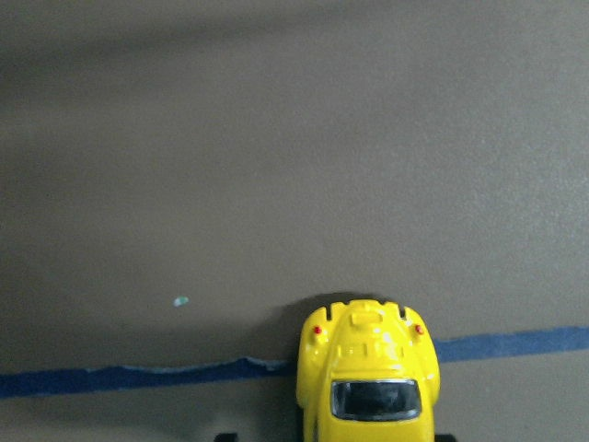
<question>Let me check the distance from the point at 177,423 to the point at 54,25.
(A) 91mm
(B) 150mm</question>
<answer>B</answer>
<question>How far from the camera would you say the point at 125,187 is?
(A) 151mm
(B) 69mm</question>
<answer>A</answer>
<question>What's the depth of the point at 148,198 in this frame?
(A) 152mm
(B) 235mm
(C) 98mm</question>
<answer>A</answer>
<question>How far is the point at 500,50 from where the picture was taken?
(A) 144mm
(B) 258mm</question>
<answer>A</answer>
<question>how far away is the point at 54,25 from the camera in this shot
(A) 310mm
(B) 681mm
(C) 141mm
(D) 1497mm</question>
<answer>C</answer>
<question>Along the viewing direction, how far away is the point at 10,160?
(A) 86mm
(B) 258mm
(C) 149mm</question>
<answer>C</answer>
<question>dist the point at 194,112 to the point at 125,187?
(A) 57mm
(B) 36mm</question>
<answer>B</answer>
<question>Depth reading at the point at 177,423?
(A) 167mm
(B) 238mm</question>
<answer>A</answer>
